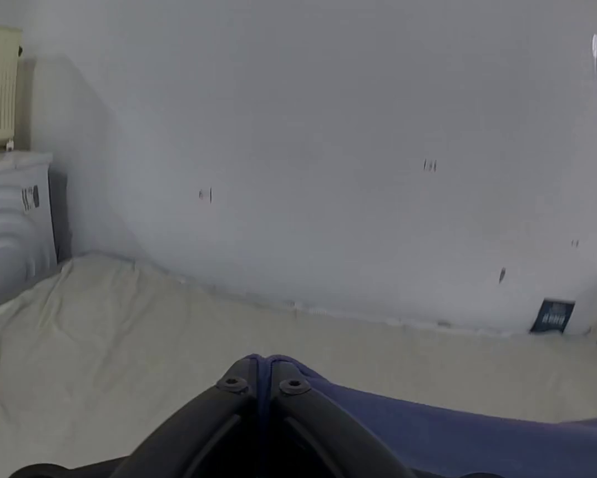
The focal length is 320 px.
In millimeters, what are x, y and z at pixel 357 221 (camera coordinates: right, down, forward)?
(169, -50, 898)

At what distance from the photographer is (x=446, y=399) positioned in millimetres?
596

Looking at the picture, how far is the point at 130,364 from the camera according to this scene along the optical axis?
0.549 metres

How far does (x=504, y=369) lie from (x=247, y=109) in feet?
3.346

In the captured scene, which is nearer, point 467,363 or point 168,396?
point 168,396

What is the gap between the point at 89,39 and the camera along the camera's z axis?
807 millimetres

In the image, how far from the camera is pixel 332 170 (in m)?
0.862

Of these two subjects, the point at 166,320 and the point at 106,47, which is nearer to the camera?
the point at 166,320

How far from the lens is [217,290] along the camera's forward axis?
2.948 ft

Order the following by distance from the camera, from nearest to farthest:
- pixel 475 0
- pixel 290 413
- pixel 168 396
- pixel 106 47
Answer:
pixel 290 413, pixel 168 396, pixel 475 0, pixel 106 47

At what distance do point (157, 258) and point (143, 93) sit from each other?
56.7cm

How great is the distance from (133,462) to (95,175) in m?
1.188

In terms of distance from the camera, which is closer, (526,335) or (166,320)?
(166,320)

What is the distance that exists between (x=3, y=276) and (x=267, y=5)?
117.7 centimetres

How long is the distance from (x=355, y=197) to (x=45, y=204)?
105.7cm

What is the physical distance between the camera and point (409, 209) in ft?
2.844

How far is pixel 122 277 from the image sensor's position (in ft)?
2.757

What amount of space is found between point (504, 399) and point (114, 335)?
92.1cm

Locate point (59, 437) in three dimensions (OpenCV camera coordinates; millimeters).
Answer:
(-371, 329, 341)

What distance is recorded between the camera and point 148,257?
104.0 centimetres

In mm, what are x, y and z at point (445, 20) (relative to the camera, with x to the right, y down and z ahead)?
(423, -591, 678)

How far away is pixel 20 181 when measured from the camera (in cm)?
74.2

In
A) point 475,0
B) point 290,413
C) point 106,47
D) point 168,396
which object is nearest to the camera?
point 290,413
